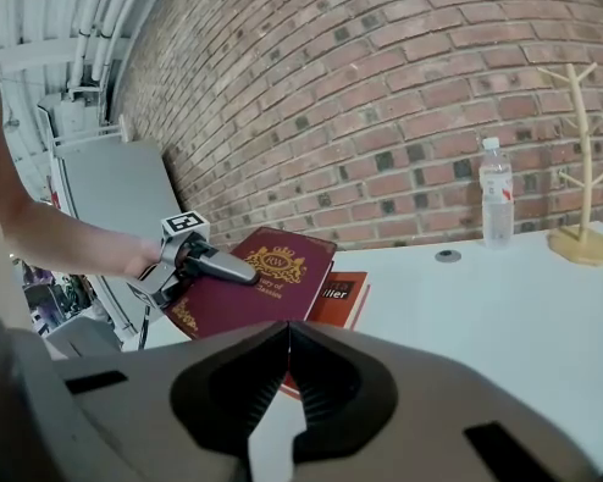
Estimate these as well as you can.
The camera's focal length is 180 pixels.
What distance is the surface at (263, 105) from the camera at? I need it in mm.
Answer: 492
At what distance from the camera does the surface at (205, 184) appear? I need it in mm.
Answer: 787
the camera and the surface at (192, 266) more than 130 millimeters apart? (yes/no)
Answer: Yes.
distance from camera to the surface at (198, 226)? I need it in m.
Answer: 0.261
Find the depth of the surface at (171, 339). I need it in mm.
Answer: 409
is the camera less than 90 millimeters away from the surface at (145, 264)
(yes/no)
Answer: No.
